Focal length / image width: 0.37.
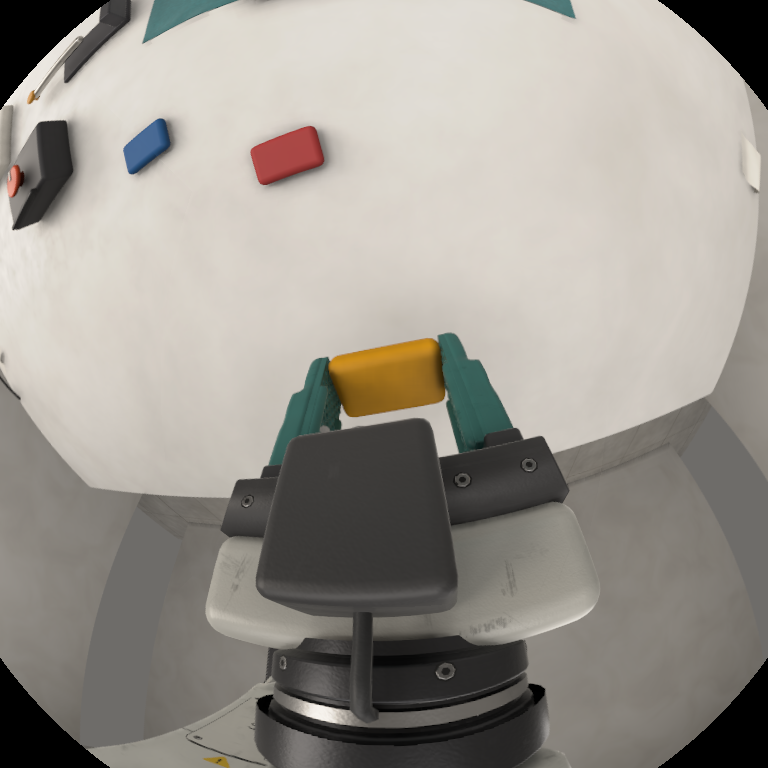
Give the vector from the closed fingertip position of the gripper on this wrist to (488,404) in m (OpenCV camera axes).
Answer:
(0.036, 0.017, -0.061)

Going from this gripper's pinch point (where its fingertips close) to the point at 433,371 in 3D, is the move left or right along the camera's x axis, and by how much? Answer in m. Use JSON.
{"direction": "right", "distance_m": 0.024}

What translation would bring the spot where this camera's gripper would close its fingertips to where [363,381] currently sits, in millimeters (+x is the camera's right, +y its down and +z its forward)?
(-12, 9, -11)

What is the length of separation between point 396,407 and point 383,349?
0.035 metres

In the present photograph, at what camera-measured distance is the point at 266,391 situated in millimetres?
330

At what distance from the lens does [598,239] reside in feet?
0.711

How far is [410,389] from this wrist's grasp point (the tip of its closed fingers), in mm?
19

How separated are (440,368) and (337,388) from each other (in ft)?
0.182

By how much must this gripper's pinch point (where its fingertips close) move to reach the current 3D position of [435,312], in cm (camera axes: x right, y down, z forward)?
(5.0, -6.2, 11.7)

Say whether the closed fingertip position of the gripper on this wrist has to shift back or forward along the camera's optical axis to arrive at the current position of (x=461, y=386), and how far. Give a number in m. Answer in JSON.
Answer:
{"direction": "back", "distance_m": 0.049}

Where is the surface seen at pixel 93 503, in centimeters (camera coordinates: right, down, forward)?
(-218.9, 90.0, 119.0)

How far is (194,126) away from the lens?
14.3 centimetres

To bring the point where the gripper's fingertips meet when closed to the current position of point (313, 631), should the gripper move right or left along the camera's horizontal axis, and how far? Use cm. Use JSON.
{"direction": "left", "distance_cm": 1.6}

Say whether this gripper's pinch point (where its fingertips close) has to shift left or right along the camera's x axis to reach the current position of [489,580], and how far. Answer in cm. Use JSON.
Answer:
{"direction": "right", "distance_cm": 1.9}

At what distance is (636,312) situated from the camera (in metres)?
0.264

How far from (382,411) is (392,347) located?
0.127ft

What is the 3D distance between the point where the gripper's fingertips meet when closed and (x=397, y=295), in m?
0.130

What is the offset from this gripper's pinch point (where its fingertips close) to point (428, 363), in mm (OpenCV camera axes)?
(21, 0, -17)

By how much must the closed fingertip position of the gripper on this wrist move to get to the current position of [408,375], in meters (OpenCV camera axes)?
(0.011, 0.006, -0.013)

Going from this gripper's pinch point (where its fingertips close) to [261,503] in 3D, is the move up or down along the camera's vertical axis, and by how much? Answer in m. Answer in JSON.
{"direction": "down", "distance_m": 0.044}
